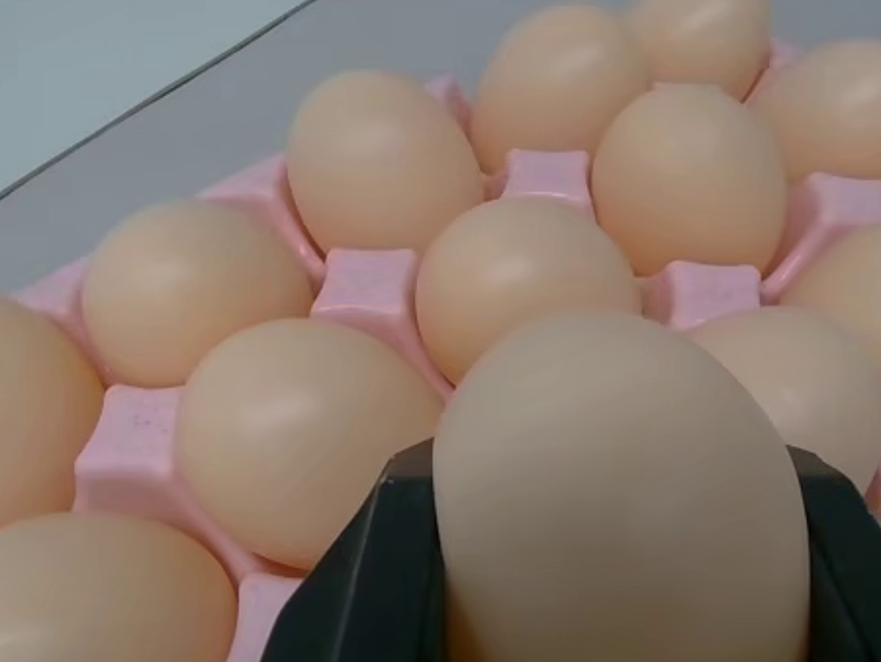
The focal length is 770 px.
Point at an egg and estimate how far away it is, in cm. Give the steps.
Location: (621, 516)
Edges: (447, 568), (806, 535)
Apparent span = √((806 − 447)² + (568 − 535)²) = 361 px
Actual span ≈ 3.2 cm
Depth = focal length × actual span / apparent span = 770 × 3.2 / 361 = 6.8 cm
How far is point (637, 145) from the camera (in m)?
0.145
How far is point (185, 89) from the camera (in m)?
0.234
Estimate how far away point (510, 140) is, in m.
0.167
